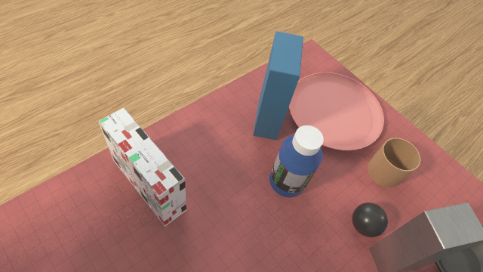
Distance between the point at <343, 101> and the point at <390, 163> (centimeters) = 14 cm
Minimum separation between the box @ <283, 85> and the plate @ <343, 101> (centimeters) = 1 cm
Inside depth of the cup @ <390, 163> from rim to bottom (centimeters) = 4 cm
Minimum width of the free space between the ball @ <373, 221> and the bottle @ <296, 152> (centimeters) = 6 cm
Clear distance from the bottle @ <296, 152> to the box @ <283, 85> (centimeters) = 4 cm
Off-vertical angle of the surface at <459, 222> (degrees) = 90°
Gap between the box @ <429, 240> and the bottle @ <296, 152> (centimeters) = 10 cm
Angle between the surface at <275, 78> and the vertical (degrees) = 0°
